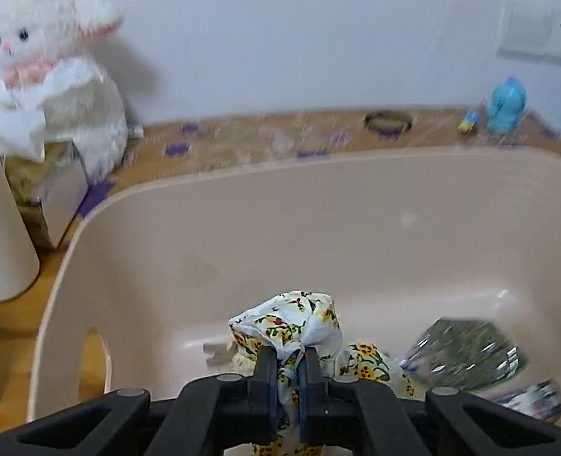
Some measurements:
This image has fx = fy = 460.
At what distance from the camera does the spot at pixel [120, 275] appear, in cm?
around 23.7 cm

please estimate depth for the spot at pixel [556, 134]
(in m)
around 0.556 m

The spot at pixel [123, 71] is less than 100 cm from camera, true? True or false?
true

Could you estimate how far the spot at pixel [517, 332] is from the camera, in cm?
around 28.7 cm

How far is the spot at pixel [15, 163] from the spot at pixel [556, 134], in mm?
around 667 mm

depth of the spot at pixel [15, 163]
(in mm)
around 362 mm

